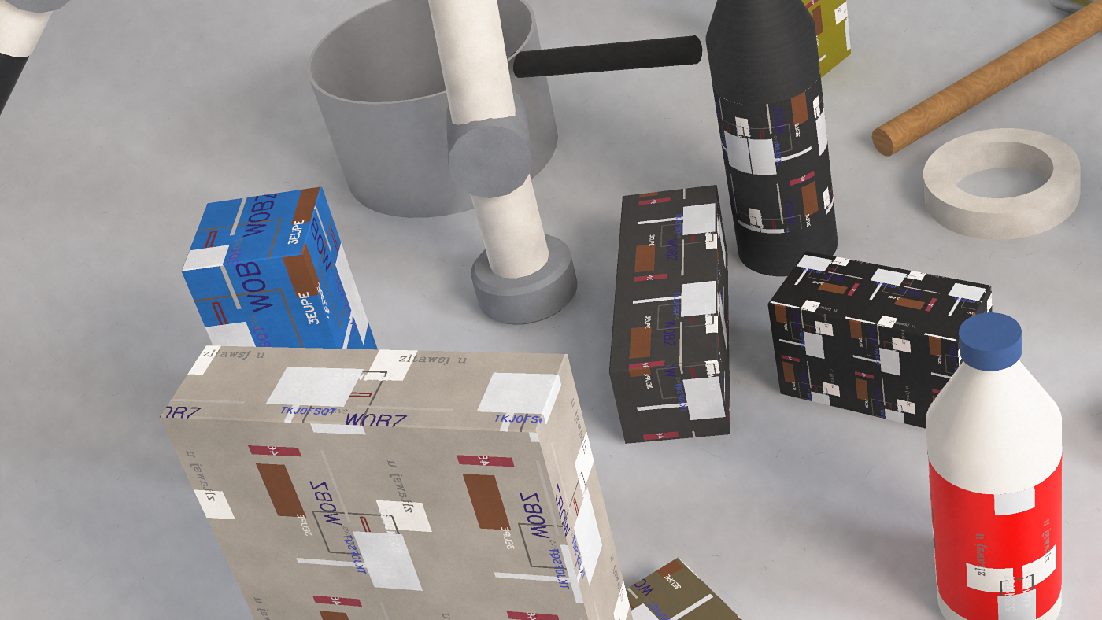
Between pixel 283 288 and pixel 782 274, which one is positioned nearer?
pixel 283 288

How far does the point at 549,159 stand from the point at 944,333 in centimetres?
48.9

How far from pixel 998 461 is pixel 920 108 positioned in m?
0.54

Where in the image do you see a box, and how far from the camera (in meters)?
(870, 334), 0.983 meters

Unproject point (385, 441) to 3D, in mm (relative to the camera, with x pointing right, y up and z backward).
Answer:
(-74, -59, -692)

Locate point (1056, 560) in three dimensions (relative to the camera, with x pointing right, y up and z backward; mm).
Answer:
(274, -136, -843)

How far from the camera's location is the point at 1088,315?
1064 millimetres

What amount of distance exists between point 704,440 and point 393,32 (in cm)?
56.5

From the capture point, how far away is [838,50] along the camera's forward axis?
54.39 inches

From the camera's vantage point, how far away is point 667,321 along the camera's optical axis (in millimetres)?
1043

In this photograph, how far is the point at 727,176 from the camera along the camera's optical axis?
1.15 meters

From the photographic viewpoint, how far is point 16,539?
3.610ft

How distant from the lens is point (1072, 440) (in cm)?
97.6

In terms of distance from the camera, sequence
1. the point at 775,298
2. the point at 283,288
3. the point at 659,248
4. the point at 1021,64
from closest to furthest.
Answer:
the point at 283,288, the point at 775,298, the point at 659,248, the point at 1021,64

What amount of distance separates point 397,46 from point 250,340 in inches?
20.51

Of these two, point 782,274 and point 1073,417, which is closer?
point 1073,417

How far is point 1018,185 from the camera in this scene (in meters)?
1.20

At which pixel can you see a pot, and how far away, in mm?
[413,132], 1269 mm

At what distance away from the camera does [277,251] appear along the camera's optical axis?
94.3 centimetres
